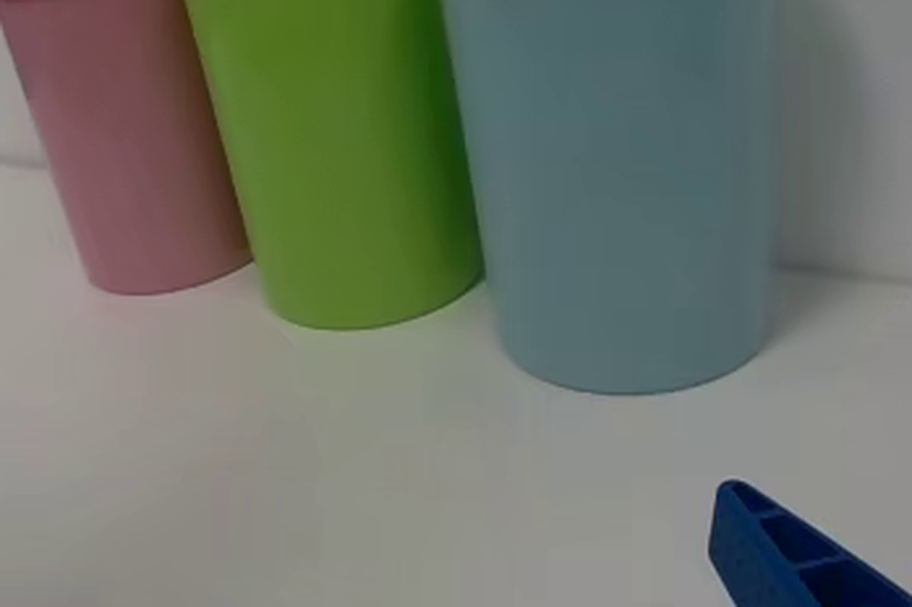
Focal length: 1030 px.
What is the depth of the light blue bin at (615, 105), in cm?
49.6
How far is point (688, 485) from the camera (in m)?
0.456
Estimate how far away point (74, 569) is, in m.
0.478
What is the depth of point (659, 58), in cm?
44.6
